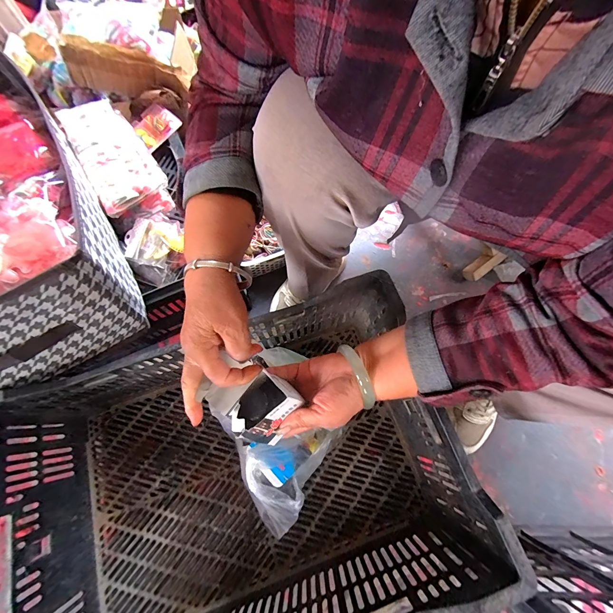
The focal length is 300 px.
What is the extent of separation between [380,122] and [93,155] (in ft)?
1.589

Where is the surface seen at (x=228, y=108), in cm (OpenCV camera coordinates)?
(-7.4, -19.0, 28.5)

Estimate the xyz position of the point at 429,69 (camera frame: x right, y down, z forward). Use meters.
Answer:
(0.055, -0.106, 0.133)

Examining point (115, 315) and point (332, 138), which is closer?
point (332, 138)

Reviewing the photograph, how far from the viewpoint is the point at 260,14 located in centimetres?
18.0

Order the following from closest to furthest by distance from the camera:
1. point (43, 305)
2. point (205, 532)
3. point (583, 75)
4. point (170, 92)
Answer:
point (583, 75) < point (43, 305) < point (205, 532) < point (170, 92)

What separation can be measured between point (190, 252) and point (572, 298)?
310 mm

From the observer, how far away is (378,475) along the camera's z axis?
21.28 inches

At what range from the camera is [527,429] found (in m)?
0.589

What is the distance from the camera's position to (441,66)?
0.432ft

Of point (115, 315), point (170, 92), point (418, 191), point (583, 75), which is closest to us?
point (583, 75)

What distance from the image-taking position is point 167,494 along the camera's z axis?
1.741ft

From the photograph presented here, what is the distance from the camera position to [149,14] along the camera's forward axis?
0.953 m

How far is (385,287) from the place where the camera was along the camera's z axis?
0.421m

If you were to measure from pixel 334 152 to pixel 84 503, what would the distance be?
0.677 metres

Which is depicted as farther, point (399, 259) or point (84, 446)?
point (399, 259)

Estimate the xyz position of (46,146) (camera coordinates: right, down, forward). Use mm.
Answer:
(-324, -200, 371)

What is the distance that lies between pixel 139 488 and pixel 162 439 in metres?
0.085

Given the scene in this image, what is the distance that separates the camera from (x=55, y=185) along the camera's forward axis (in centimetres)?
35.8

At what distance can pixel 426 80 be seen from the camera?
0.166 meters

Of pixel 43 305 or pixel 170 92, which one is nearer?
pixel 43 305

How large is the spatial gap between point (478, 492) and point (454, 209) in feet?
1.098

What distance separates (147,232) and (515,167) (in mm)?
477
